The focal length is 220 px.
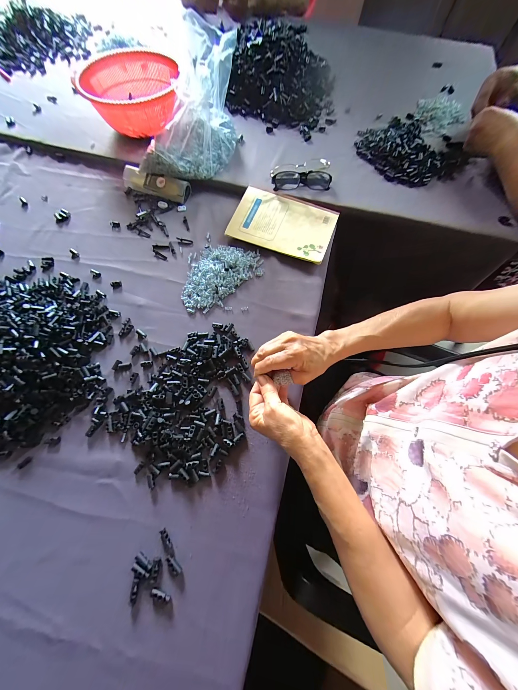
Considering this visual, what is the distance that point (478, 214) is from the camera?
0.476 meters

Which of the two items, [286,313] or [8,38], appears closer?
[286,313]

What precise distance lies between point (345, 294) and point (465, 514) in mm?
942

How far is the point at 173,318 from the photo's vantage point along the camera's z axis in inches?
16.38

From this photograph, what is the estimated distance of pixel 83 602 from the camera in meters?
0.282

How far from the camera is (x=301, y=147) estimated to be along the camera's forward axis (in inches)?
22.44

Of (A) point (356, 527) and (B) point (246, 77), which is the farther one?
(B) point (246, 77)

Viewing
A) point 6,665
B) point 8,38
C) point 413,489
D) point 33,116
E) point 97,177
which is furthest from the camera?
point 8,38

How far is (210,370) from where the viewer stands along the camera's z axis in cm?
37.2

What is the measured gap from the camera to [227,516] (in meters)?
0.313

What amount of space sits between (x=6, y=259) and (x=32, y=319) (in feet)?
0.748

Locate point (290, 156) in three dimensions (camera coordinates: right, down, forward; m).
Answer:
(0.078, -0.467, 0.555)

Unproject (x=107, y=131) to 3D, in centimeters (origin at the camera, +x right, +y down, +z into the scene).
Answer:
(-38.7, -54.5, 57.3)

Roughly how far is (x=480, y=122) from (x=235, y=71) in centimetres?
61.0

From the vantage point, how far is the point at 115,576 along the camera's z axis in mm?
290

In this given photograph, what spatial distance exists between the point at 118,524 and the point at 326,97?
3.554 feet

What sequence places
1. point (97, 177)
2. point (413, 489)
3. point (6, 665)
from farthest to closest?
point (97, 177), point (6, 665), point (413, 489)

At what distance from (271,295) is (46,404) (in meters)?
0.410

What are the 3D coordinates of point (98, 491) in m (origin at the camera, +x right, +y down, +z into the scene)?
(-0.229, 0.209, 0.321)

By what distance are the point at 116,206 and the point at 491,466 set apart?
741 mm

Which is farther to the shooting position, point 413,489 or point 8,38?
point 8,38

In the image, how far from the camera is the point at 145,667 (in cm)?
26.2

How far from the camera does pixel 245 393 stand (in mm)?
362
